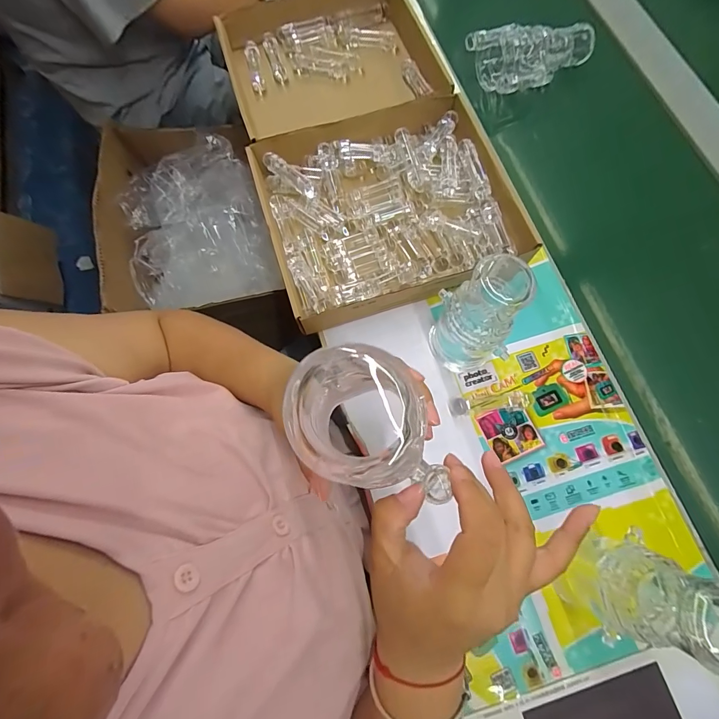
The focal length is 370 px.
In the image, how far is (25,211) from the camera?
147.2 centimetres

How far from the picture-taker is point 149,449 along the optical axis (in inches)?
9.59

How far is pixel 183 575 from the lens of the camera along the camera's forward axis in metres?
0.22

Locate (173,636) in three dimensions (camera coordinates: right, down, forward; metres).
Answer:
(-0.099, 0.147, 0.198)

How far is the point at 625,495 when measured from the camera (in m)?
0.42

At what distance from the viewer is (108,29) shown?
596 mm

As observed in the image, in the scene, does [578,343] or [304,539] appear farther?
[578,343]

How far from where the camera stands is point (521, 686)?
1.226 feet

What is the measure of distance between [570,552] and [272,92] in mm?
743

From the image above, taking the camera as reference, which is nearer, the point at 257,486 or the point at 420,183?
the point at 257,486

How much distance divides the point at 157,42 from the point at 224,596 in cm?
93.3

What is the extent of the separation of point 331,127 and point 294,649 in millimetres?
589

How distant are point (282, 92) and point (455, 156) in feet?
1.07

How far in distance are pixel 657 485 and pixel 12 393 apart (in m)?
0.59

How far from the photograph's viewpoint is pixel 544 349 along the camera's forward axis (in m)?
0.47

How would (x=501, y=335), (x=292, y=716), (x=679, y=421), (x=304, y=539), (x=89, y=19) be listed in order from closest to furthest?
1. (x=292, y=716)
2. (x=304, y=539)
3. (x=501, y=335)
4. (x=89, y=19)
5. (x=679, y=421)

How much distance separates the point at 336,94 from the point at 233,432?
61.0cm

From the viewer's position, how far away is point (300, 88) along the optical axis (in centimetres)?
62.8

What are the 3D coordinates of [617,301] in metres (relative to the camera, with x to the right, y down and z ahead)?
(0.581, -0.130, 0.837)

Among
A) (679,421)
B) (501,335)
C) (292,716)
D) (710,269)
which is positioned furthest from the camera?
(679,421)

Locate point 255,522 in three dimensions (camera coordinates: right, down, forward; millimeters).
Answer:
(-74, 116, 265)

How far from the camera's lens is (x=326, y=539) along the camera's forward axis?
302mm

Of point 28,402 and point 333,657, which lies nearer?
point 28,402
